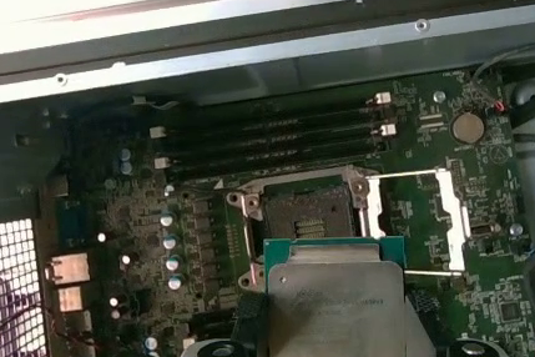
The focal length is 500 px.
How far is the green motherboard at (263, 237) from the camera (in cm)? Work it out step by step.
Physical size ≈ 28.1 cm
Edge pixels: (94, 252), (523, 215)
Size in the image = √((523 - 94)² + (252 - 215)²) = 431 px
Distance = focal length × physical size / size in the image = 500 × 28.1 / 431 = 32.6 cm
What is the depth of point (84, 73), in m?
0.187
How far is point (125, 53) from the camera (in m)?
0.186
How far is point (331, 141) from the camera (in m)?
0.329
